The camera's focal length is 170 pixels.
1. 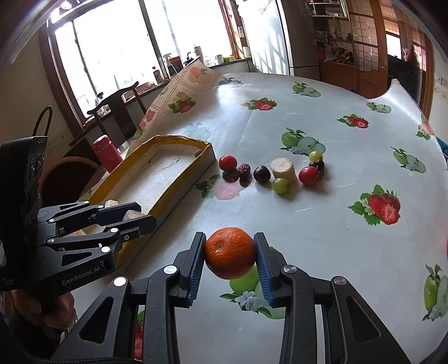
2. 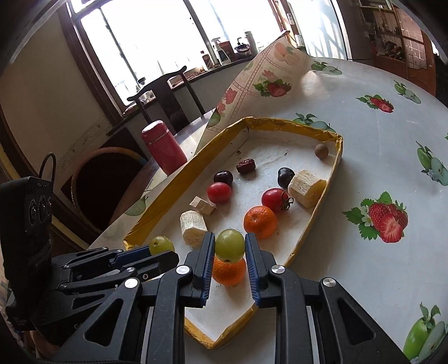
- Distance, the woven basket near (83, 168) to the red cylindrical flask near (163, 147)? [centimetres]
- approx. 111.6 cm
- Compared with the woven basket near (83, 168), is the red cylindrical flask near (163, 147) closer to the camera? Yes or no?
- yes
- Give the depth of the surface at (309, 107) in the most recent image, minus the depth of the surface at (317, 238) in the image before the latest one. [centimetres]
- 11.2 cm
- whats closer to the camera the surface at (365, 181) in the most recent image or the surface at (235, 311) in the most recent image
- the surface at (235, 311) in the most recent image
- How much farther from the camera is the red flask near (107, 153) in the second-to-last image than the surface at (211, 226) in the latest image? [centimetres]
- 21.8 cm
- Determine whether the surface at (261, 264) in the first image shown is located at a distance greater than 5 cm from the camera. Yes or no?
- yes
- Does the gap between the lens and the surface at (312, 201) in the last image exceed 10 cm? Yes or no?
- yes
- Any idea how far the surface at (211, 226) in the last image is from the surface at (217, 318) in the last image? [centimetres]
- approx. 11.9 cm
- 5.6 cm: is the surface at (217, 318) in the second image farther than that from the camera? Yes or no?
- yes
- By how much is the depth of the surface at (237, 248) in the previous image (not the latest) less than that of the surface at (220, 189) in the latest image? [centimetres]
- 13.1 cm
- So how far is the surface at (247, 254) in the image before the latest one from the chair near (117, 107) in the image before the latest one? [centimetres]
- approx. 140.3 cm
